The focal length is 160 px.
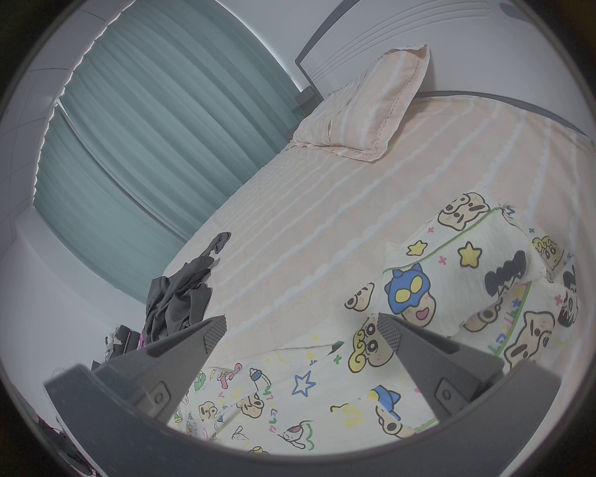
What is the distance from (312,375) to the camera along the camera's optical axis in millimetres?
124

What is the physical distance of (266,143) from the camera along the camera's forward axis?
1264 millimetres

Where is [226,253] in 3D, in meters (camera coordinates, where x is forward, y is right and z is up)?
(0.496, -0.233, -0.046)

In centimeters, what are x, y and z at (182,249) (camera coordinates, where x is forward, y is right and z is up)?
(120.5, -99.5, -9.4)

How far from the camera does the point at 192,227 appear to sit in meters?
1.451

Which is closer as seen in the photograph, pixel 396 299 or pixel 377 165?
pixel 396 299

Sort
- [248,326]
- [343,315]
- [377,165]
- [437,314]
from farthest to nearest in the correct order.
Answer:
[377,165] → [248,326] → [343,315] → [437,314]

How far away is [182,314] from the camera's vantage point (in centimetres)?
33.7

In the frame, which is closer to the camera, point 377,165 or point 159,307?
point 377,165

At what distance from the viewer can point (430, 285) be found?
0.335 feet

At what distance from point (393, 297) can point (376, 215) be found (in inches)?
5.53

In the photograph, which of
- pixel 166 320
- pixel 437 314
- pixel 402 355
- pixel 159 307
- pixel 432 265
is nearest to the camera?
pixel 402 355

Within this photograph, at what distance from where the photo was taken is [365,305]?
0.527ft

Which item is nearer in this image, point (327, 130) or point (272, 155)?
point (327, 130)

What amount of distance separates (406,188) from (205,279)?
1.883 ft

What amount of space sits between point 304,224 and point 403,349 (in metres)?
0.275

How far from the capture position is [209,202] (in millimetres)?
1377

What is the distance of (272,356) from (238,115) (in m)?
1.528

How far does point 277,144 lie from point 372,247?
144.2 centimetres

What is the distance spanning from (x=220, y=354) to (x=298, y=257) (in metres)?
0.232

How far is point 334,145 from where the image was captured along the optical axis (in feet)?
1.466

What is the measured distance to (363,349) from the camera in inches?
4.45

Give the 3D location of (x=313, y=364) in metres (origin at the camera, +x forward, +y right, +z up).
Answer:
(0.135, 0.015, -0.125)
